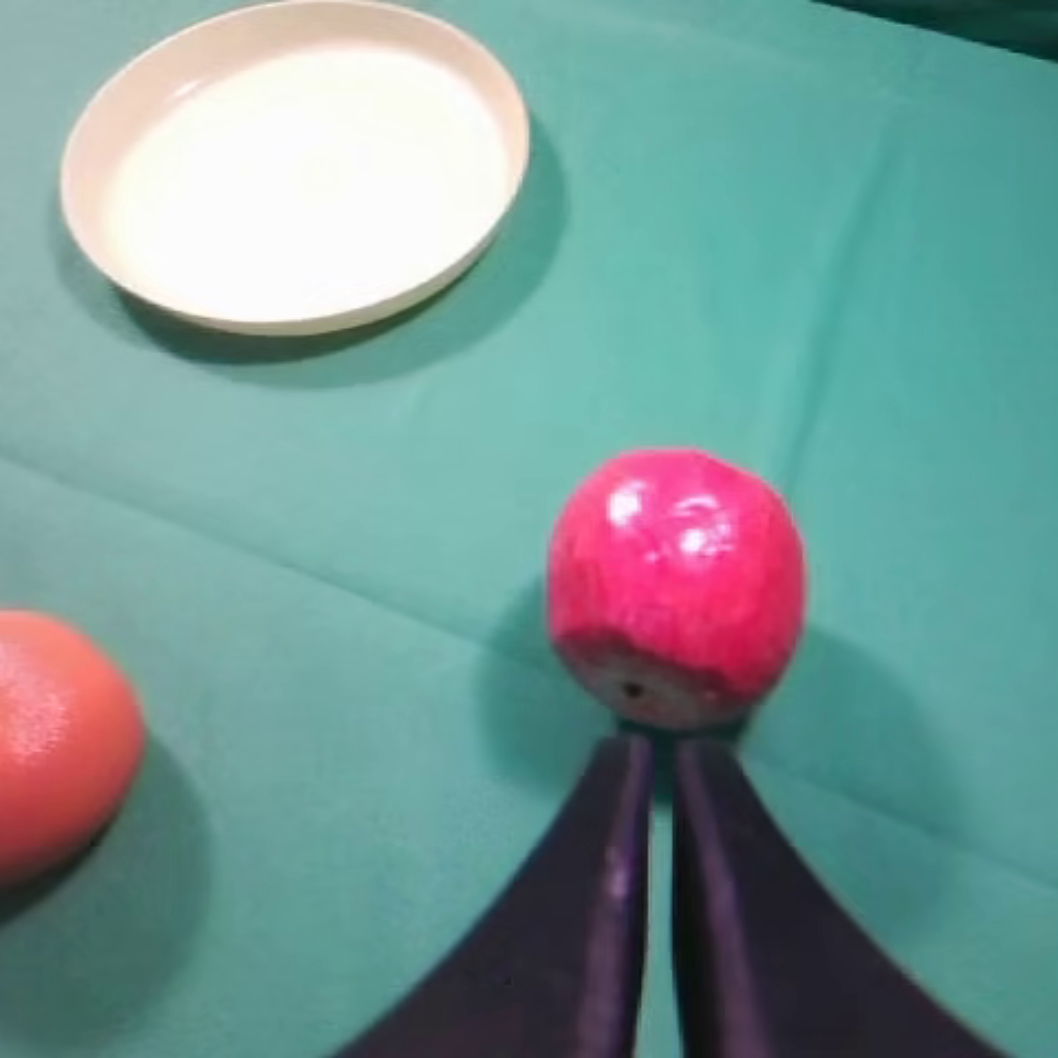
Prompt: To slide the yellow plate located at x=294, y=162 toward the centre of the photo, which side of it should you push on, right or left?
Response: left

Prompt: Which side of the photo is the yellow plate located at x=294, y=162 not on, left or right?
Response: right

